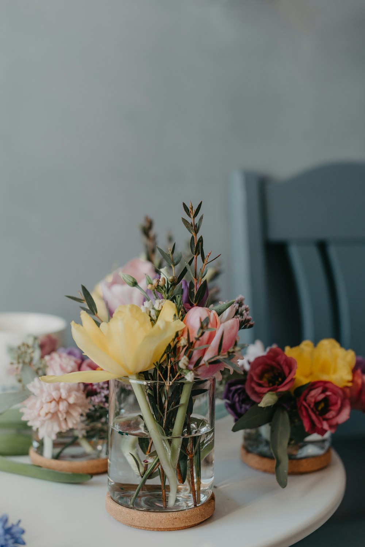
Operator: Next, the distance between the yellow tulip at <122, 343> and the green leaf at <280, 444>. Report lengths in centimetres. Reply in plain English.
Robot: A string stretched from the yellow tulip at <122, 343> to the green leaf at <280, 444> would measure 20.7 centimetres.
Operator: The green stem at <157, 440> width? Report lengths in centimetres. Reply in plain English.
Robot: A grasp on the green stem at <157, 440> requires a jaw opening of about 0.8 centimetres.
Operator: How long is the floral bouquet at <159, 371>, measured along its longest visible side? Report lengths in centimetres. Reply in plain English.
Robot: The maximum extent of the floral bouquet at <159, 371> is roughly 24.3 centimetres.
Operator: The green stem at <157, 440> — real length? Report lengths in centimetres. Reply in plain English.
Robot: Physically, the green stem at <157, 440> is about 10.4 centimetres in length.
